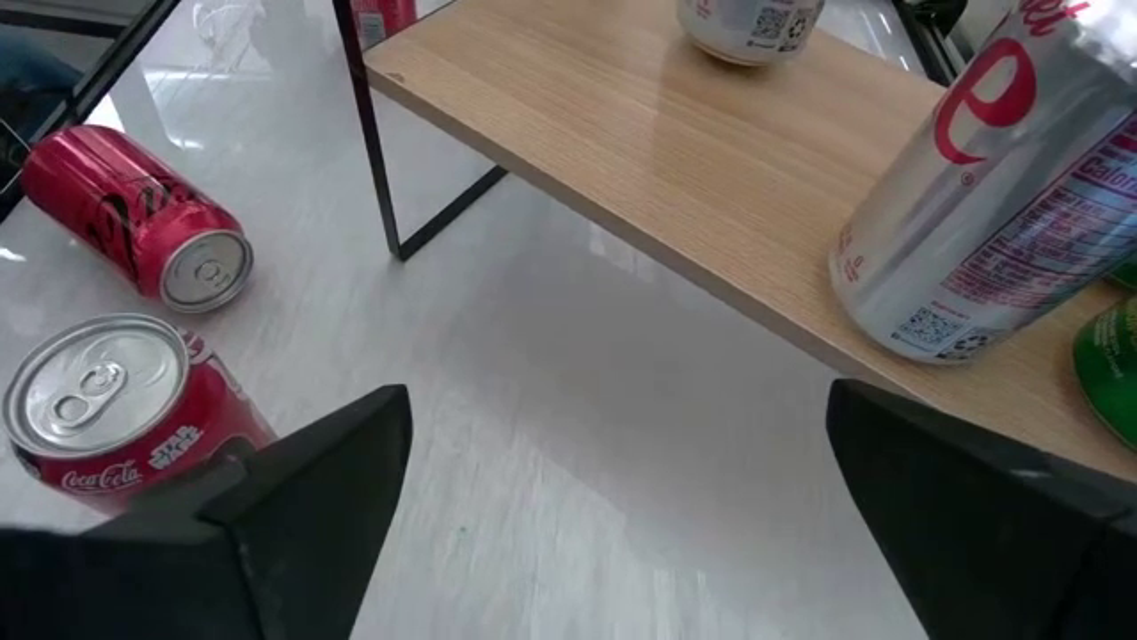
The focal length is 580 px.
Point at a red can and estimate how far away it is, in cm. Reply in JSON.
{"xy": [128, 406], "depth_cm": 19.2}
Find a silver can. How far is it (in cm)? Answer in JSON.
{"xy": [992, 223], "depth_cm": 15.3}
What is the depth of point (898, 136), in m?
0.28
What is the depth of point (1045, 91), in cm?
13.2
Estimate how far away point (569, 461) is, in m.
0.33
